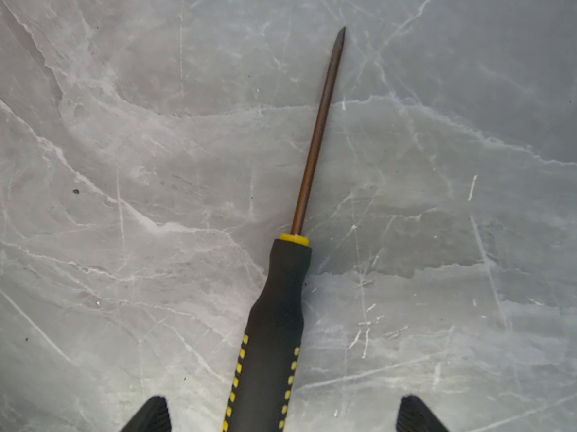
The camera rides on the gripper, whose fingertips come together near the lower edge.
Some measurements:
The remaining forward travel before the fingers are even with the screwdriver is 2.8 cm.
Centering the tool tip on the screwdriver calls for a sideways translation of 1.1 cm to the left.
